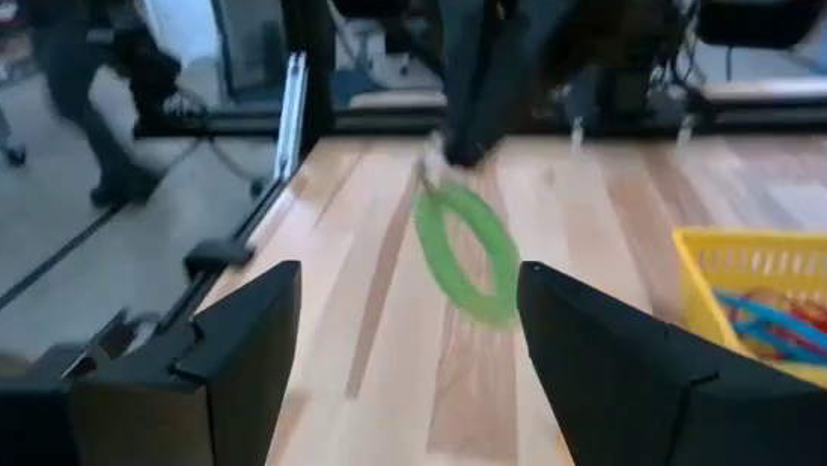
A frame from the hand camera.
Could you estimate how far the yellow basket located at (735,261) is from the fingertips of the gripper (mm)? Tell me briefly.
Looks like 289 mm.
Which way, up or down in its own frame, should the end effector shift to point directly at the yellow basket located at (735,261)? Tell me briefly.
It's down in the gripper's frame.
